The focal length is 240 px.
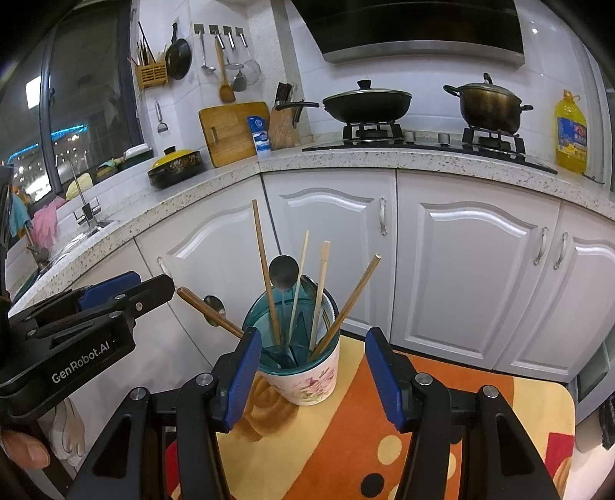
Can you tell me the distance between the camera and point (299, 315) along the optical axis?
0.320m

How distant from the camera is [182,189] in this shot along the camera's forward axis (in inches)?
22.15

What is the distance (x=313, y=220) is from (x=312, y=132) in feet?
2.320

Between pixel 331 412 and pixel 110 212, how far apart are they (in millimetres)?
1098

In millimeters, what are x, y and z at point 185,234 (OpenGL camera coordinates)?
(-334, 103, -567)

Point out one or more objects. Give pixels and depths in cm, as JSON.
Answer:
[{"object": "metal spoon", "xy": [284, 271], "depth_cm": 29.5}, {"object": "patterned orange-and-yellow cloth", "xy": [346, 434], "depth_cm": 25.5}, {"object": "dark wooden handle", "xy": [207, 311], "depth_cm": 22.0}, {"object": "wok", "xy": [367, 104], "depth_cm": 58.9}, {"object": "speckled counter", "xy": [384, 157], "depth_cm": 48.9}]

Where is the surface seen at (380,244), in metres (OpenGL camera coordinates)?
(0.204, 0.083, -0.661)

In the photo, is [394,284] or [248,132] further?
[248,132]

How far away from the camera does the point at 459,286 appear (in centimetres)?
58.0

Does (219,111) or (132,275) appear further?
(219,111)

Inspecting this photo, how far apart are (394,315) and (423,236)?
0.329m

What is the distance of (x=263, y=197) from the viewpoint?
78.3 cm

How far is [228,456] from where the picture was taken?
0.784 feet

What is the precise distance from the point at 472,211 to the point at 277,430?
595 mm

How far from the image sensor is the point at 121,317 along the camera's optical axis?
7.9cm

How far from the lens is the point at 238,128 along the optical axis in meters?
0.891

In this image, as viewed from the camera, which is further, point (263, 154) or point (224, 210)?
point (263, 154)

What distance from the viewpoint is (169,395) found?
0.226ft
